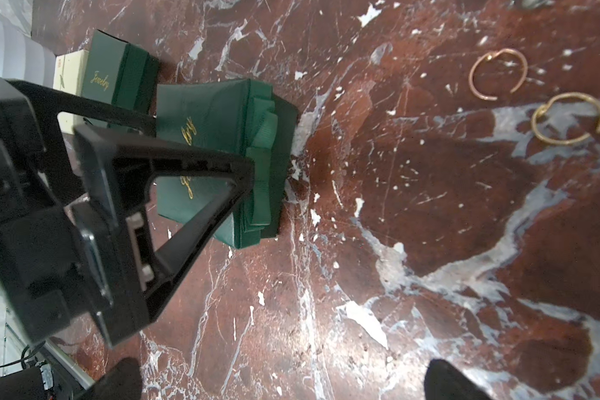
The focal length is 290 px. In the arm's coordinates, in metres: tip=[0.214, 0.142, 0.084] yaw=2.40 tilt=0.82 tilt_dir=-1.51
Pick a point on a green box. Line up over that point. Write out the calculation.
Green box: at (123, 69)
Going straight down, the gripper lands at: (368, 314)
Offset right in the image ≈ -0.213 m
Offset up in the image ≈ 0.176 m
Image right, in the arm's axes = (cos(yaw), sin(yaw)) = (cos(2.40), sin(2.40)) = (-0.737, 0.675)
Image up, in the arm's axes = (-sin(yaw), cos(yaw)) = (-0.675, -0.737)
Move = offset right × image right + offset up × image up = -0.213 × (-0.737, 0.675) + 0.176 × (-0.675, -0.737) = (0.038, -0.273) m
Target = tip + move = (0.214, 0.142) + (0.038, -0.273) = (0.252, -0.131) m
Distance to move = √(0.038² + (-0.273)²) = 0.276 m
Lined up already (within 0.02 m)? 0.276 ≥ 0.02, so no
